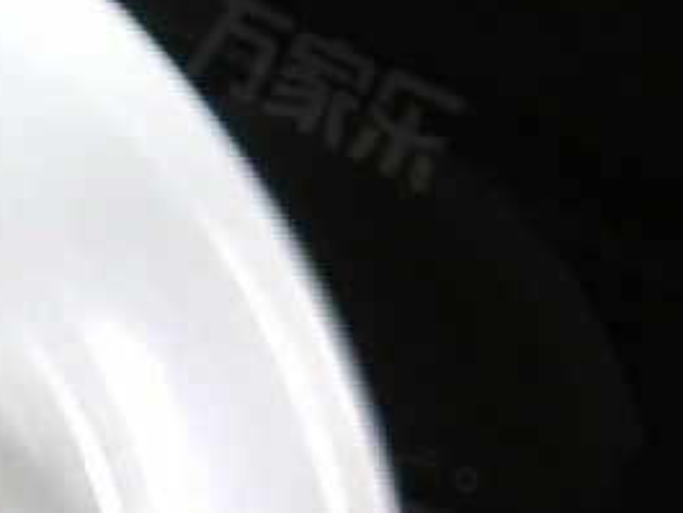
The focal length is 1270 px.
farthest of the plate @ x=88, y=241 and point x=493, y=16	point x=493, y=16
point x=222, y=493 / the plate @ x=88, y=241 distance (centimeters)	3.5
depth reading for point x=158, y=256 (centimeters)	15.3
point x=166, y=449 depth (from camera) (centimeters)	15.8
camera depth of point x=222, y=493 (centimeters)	15.3
